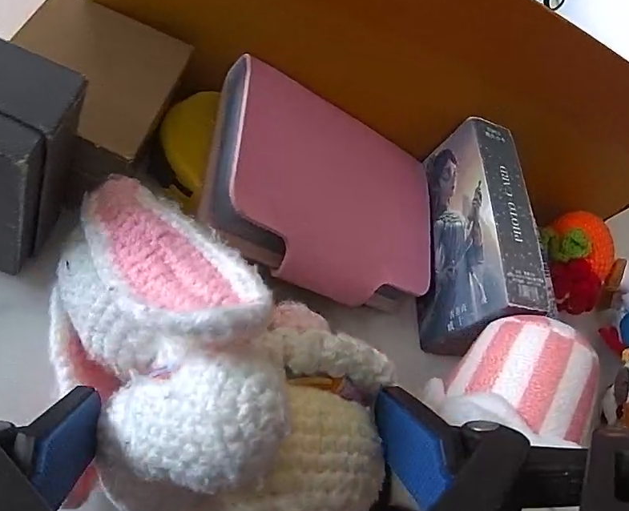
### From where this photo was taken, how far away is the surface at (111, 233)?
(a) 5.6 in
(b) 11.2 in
a

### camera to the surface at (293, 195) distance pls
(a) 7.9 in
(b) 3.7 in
a

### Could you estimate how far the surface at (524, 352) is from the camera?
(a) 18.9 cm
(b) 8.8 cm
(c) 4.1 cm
a

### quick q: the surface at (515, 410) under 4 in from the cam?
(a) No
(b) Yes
a

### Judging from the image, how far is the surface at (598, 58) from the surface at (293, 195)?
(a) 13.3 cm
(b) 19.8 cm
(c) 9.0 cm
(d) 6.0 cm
a

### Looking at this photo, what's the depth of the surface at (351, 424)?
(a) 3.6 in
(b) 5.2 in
b

